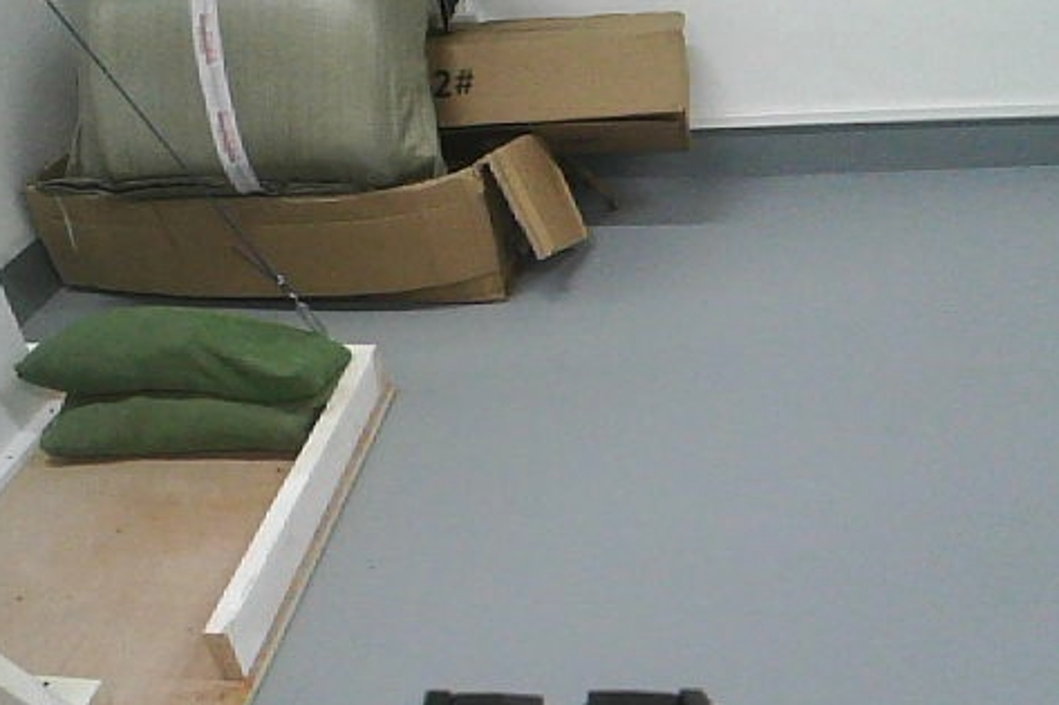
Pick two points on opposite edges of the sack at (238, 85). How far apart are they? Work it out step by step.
True span ~ 59.1 cm
Edges: (79, 85), (428, 85)
Span in the image = 428 - 79 = 349 px
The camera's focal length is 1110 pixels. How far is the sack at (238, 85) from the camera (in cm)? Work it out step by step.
Depth = focal length * true span / span in the image = 1110 * 59.1 / 349 = 188.0 cm
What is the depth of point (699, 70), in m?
2.340
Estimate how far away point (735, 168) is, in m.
2.453
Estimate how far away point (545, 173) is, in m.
2.136
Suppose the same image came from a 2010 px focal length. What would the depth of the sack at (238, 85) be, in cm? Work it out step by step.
Depth = focal length * true span / span in the image = 2010 * 59.1 / 349 = 340.4 cm
